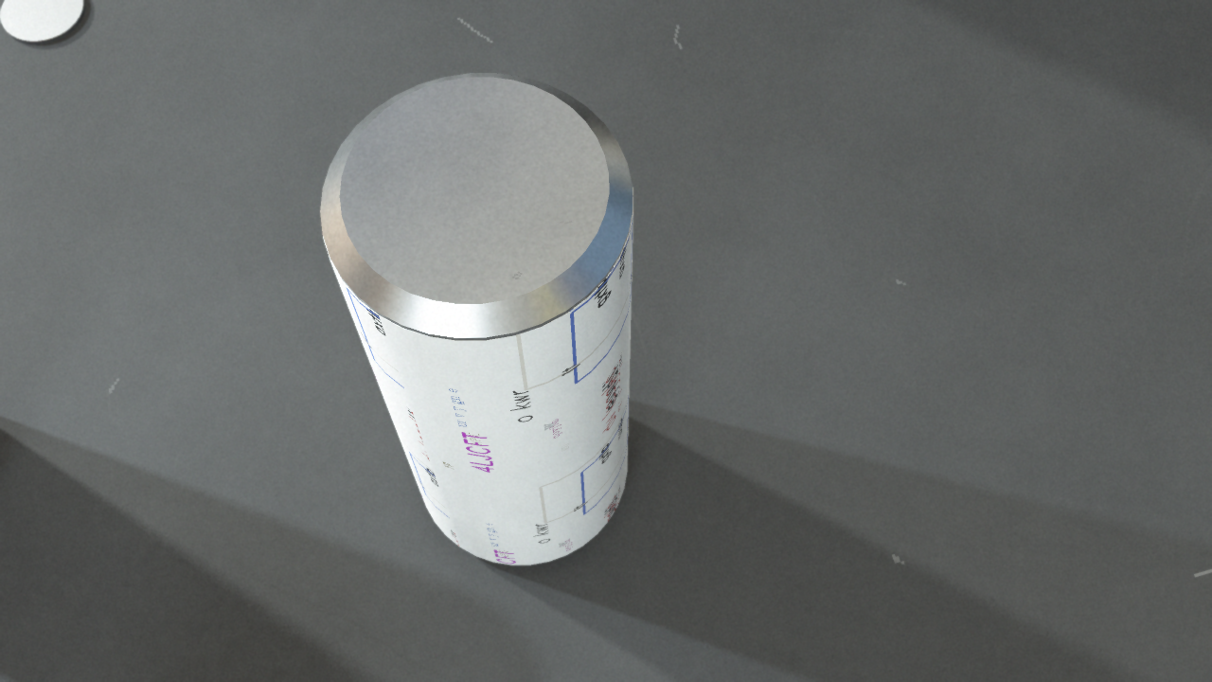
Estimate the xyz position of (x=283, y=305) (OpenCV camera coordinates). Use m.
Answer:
(-0.089, -0.010, 0.360)

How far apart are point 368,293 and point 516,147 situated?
0.035m

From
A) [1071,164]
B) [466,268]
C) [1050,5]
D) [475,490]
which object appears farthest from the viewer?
[1050,5]

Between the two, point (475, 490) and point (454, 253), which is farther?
point (475, 490)

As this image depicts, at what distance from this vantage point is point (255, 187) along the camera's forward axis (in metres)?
0.377

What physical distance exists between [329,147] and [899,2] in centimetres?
18.0

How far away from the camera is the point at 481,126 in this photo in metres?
0.223

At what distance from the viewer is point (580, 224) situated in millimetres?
214

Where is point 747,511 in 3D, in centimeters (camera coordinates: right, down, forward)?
(3.6, 4.4, 33.3)

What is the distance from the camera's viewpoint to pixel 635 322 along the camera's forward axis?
0.357m

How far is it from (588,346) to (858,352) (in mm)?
142

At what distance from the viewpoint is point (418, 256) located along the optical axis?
212mm

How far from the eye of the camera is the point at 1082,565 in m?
0.326

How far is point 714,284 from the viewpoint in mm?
362

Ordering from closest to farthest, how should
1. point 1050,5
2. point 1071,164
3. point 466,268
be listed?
point 466,268
point 1071,164
point 1050,5

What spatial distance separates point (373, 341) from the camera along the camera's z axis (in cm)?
22.8

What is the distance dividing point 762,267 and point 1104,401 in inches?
3.83

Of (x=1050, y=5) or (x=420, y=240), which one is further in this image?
(x=1050, y=5)

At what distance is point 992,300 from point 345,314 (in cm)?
17.8

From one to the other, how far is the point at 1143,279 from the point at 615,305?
19.8 cm

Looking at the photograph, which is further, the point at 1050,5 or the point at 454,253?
the point at 1050,5

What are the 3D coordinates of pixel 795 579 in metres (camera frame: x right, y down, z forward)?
(0.047, 0.059, 0.325)

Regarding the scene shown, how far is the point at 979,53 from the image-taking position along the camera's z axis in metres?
0.397
